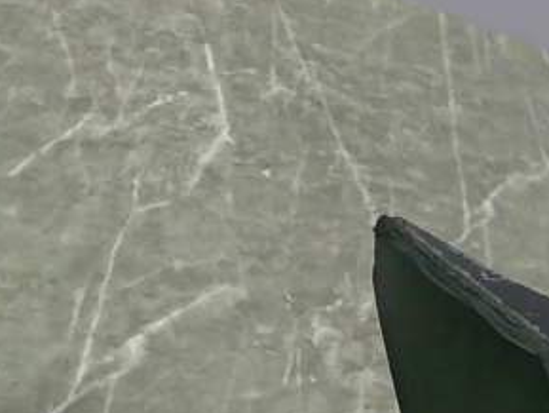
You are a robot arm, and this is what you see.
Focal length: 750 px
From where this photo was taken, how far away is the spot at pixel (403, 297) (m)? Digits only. 0.134
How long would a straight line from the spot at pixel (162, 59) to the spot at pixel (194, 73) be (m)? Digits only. 0.028
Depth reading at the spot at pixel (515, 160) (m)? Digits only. 0.757
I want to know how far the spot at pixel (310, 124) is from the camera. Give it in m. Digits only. 0.625
